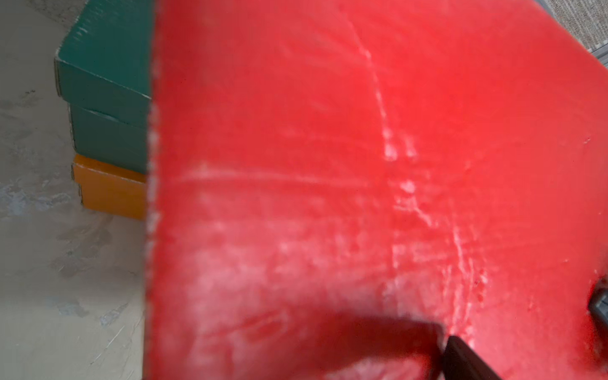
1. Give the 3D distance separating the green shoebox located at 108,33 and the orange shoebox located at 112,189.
approximately 15.8 centimetres
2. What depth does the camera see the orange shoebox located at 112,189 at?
approximately 29.9 centimetres
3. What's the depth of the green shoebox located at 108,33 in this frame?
approximately 18.9 centimetres
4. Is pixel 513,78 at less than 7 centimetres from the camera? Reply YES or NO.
NO
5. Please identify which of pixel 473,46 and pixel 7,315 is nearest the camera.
pixel 473,46
